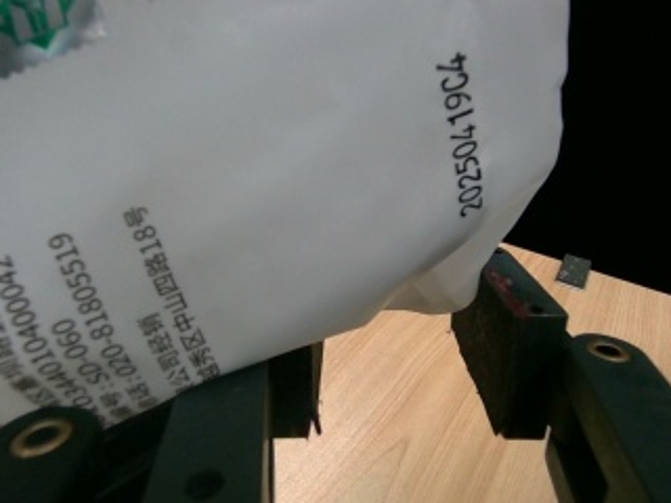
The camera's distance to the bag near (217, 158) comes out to 5.4 centimeters.
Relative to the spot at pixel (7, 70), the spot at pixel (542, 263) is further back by 31.5 centimeters.
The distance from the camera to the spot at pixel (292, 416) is 7.5 centimeters.
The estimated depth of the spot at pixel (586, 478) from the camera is 6.6 centimeters.
